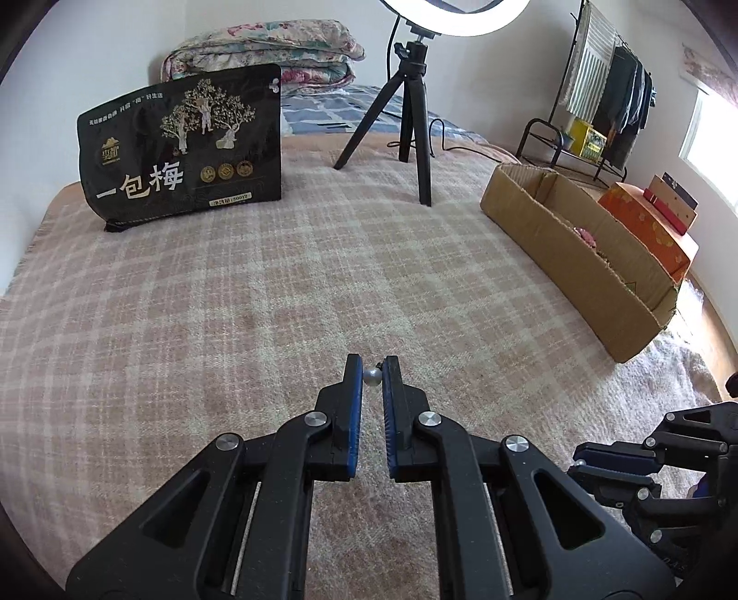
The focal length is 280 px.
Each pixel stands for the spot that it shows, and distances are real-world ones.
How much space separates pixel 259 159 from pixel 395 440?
0.271 meters

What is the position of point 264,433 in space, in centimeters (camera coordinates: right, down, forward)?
(-5.6, 7.6, 13.2)

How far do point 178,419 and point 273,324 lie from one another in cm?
9.0

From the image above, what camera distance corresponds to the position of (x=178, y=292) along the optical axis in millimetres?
183

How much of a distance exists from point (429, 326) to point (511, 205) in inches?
7.15

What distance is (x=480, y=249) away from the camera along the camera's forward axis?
271mm

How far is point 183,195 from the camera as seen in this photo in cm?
23.7

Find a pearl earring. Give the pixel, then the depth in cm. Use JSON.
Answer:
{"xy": [371, 378], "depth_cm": 11.4}

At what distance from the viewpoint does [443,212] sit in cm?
31.5

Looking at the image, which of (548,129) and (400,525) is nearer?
(400,525)

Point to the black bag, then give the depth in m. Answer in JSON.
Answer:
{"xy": [182, 148], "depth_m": 0.209}

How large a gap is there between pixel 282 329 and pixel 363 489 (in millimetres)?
110

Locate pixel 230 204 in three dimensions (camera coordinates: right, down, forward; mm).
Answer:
(-148, -92, 266)

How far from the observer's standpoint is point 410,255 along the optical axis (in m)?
0.249

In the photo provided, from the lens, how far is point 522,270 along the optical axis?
10.19 inches

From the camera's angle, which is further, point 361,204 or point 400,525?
point 361,204

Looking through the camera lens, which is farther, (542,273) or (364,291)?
(542,273)

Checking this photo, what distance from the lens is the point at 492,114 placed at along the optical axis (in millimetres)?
1625

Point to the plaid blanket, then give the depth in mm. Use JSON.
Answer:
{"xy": [230, 300], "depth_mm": 188}

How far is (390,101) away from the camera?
3.076 feet
